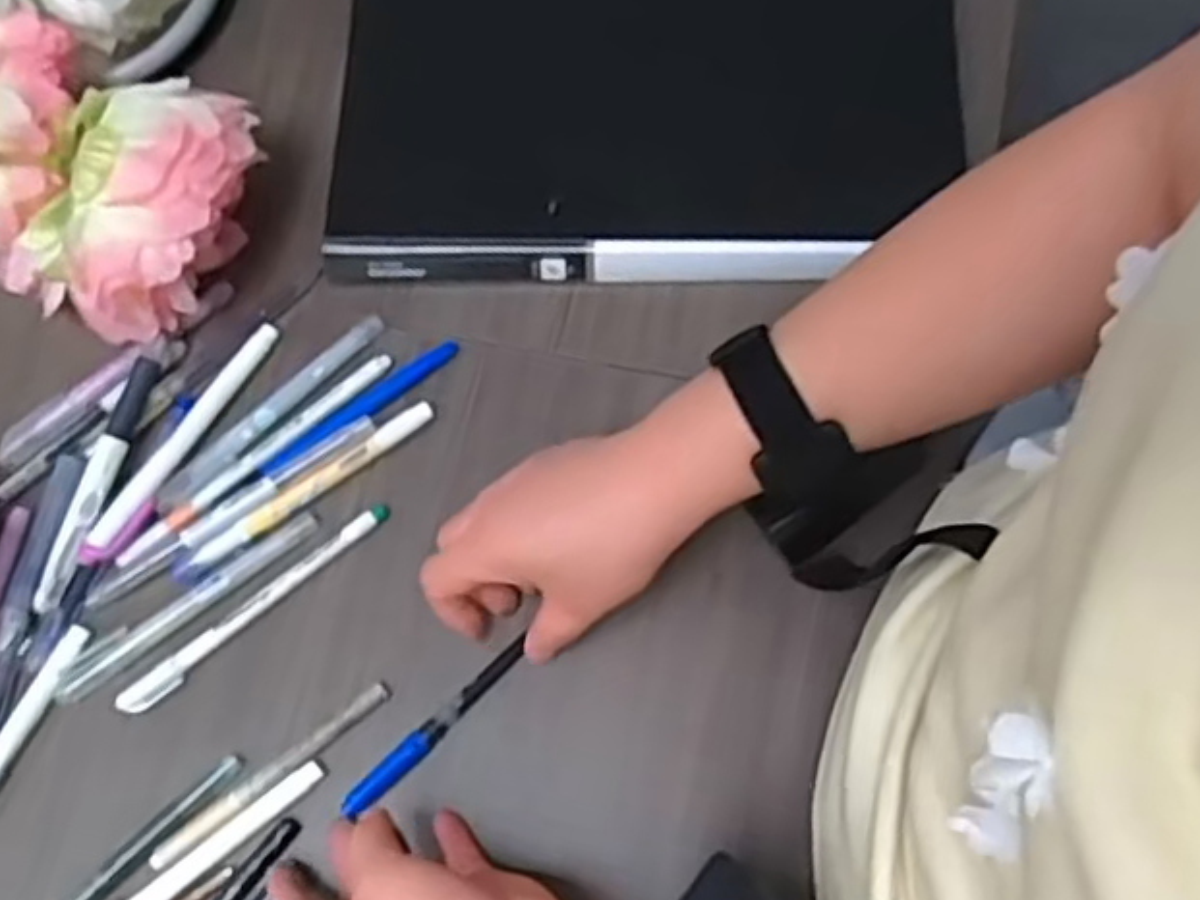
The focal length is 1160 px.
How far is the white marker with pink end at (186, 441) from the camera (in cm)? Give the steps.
Endpoints: (272, 324), (83, 566)
Real size ≈ 14.3 cm
Apparent size = √((272 − 83)² + (566 − 324)²) = 307 px
Depth = focal length × real size ÷ apparent size = 1160 × 14.3 ÷ 307 = 54.0 cm
